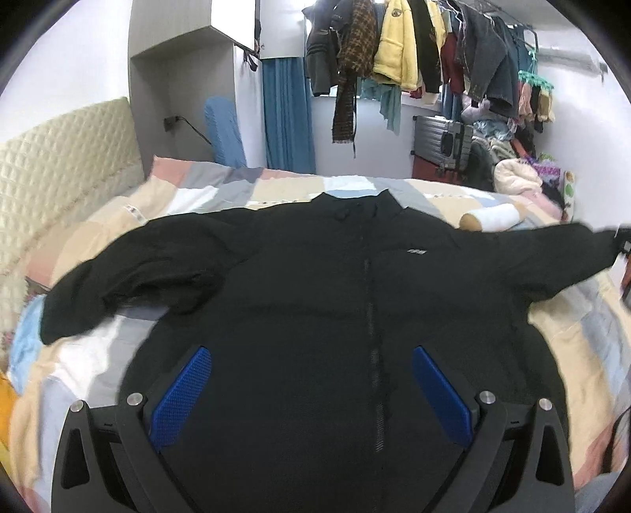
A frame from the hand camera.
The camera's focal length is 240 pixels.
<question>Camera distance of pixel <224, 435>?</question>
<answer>17.0 centimetres from the camera.</answer>
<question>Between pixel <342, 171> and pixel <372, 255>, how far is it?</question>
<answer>It comes to 206.8 centimetres.</answer>
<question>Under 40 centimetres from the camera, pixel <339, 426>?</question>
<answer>yes</answer>
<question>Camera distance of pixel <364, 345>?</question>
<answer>That's 27.1 centimetres.</answer>
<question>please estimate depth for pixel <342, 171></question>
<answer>Roughly 219.9 centimetres from the viewpoint.</answer>
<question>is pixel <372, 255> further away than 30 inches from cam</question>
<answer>no</answer>
